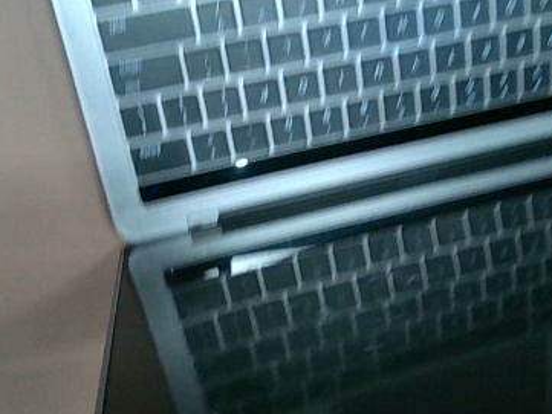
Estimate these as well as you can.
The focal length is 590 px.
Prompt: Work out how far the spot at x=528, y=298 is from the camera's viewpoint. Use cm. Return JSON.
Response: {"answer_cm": 17.3}

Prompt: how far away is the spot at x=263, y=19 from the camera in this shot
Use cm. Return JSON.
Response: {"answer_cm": 26.3}

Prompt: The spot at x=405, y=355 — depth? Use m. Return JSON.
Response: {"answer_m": 0.153}

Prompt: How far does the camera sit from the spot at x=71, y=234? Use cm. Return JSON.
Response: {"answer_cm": 27.1}

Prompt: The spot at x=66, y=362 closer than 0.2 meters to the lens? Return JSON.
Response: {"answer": false}

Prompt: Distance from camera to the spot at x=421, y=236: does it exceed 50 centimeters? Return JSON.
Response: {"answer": false}

